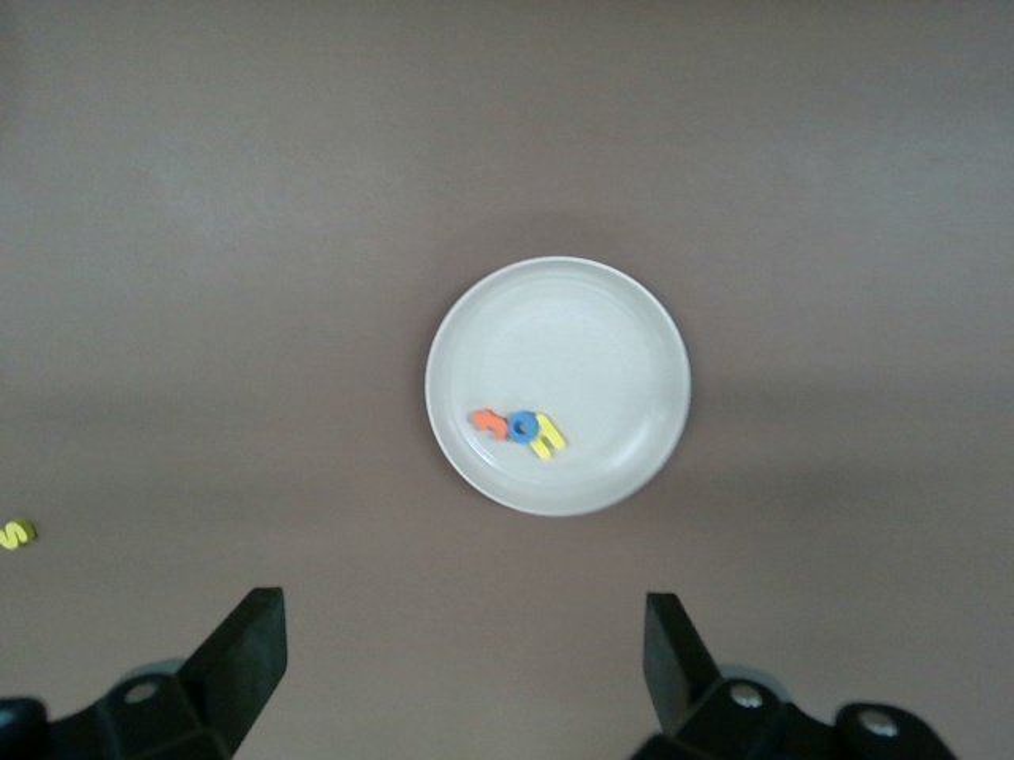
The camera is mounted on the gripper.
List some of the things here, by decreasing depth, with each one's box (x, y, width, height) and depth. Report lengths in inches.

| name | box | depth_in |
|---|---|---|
| yellow letter | [0, 519, 36, 32] | 20.1 |
| yellow letter | [531, 413, 36, 46] | 18.9 |
| orange letter | [469, 408, 40, 32] | 18.9 |
| white plate | [425, 256, 266, 260] | 18.6 |

